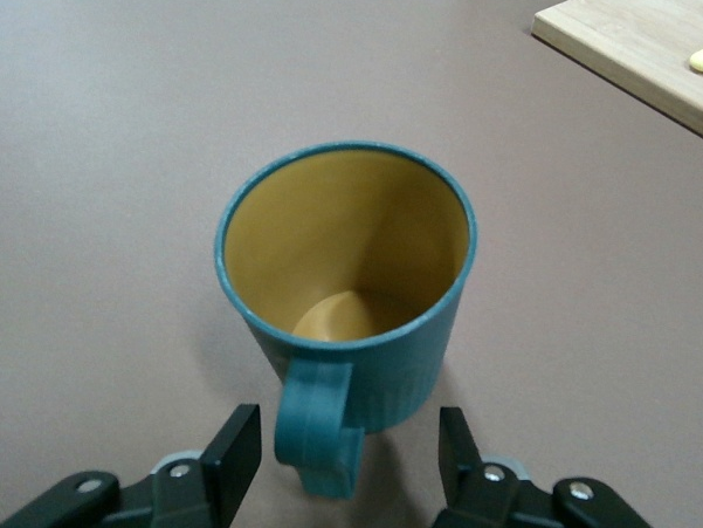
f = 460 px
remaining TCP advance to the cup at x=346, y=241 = 0.046 metres
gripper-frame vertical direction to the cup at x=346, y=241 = up
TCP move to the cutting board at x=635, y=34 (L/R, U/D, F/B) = 0.216 metres right, 0.233 metres up, 0.217 metres forward
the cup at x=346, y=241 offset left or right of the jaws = 0.004 metres left
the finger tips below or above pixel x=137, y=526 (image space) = above
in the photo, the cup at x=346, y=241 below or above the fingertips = above
